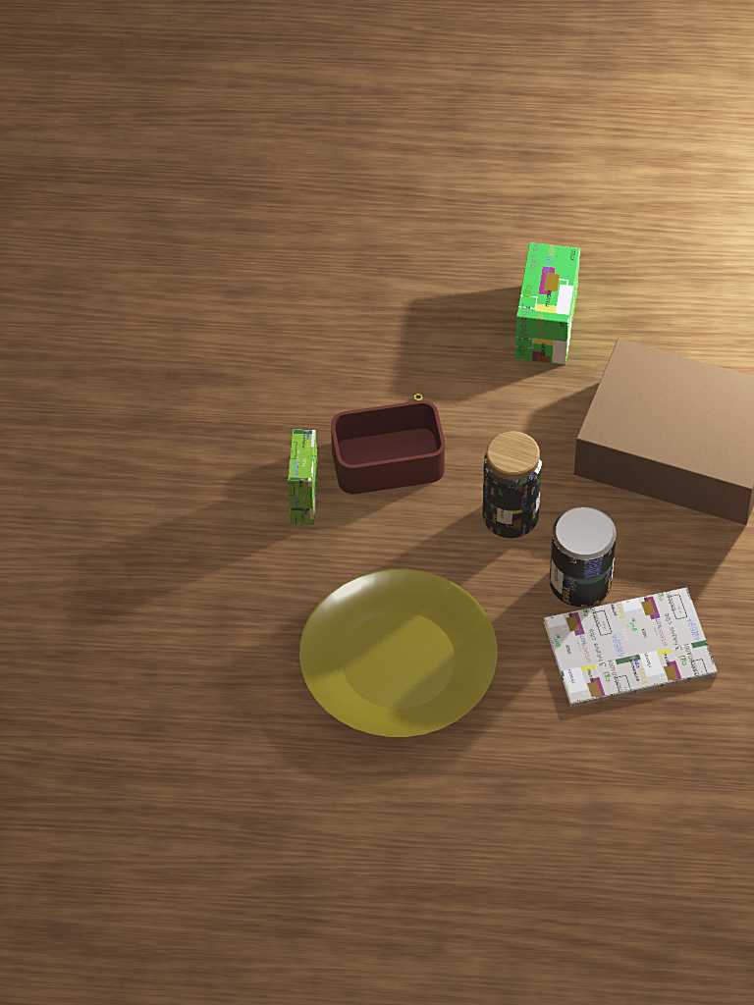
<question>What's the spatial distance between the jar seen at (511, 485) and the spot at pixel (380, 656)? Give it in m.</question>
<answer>0.25</answer>
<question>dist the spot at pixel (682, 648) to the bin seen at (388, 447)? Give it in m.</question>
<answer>0.45</answer>
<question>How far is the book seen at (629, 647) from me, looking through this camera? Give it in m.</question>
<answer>3.46</answer>
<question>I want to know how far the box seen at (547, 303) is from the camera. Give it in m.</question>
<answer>3.65</answer>
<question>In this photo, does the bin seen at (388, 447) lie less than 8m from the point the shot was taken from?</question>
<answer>Yes.</answer>
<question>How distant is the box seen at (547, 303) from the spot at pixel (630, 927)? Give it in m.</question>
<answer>0.82</answer>
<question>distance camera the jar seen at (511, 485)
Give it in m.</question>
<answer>3.46</answer>
